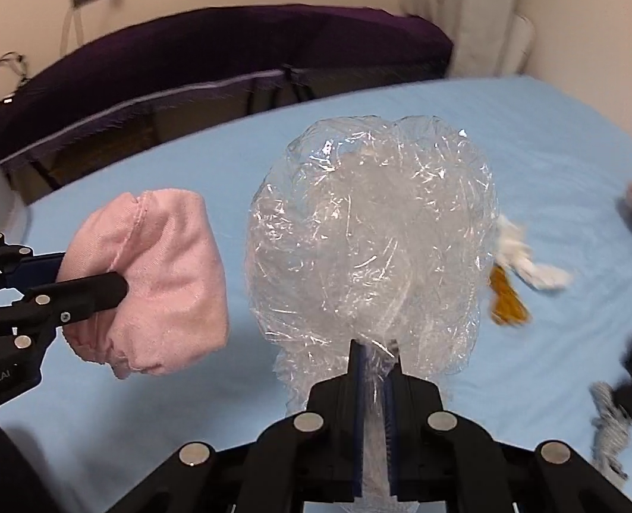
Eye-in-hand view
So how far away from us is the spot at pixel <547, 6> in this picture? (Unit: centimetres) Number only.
67.3

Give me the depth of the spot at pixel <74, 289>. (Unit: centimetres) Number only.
14.0

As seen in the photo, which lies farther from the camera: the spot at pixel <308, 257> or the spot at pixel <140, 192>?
spot at pixel <140, 192>

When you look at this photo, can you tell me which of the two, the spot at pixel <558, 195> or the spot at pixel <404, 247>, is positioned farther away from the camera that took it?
spot at pixel <558, 195>

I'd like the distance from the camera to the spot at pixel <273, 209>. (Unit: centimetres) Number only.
12.9

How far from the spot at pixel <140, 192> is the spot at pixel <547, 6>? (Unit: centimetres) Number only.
107.0

